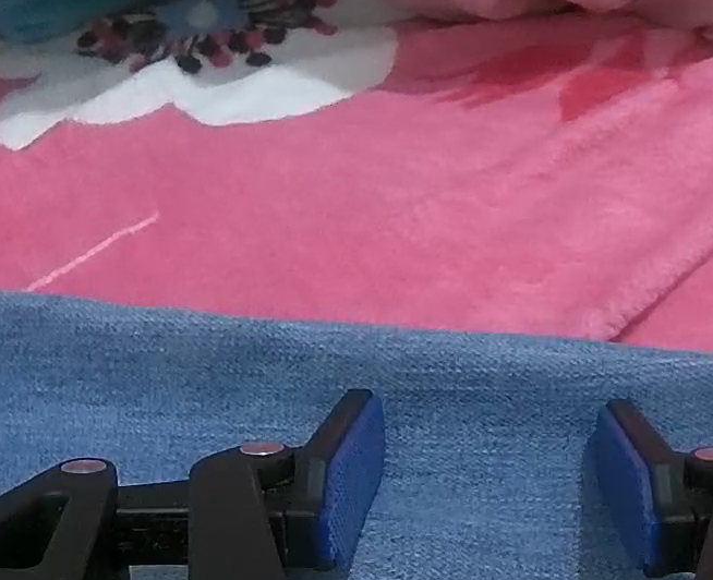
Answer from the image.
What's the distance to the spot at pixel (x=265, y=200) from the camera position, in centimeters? The camera is separated from the spot at pixel (x=265, y=200) by 26.6 centimeters.
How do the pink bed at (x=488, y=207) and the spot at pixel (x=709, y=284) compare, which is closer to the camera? Of the pink bed at (x=488, y=207) and the spot at pixel (x=709, y=284), the lower depth value goes to the spot at pixel (x=709, y=284).
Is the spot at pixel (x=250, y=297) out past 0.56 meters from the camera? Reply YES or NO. NO
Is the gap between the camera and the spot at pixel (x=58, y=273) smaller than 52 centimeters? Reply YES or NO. YES
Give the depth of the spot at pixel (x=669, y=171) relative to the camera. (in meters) The spot at pixel (x=669, y=171) is at a depth of 0.247 meters.
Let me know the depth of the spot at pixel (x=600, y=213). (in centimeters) From the lens, the spot at pixel (x=600, y=213) is about 23.6 centimeters away.
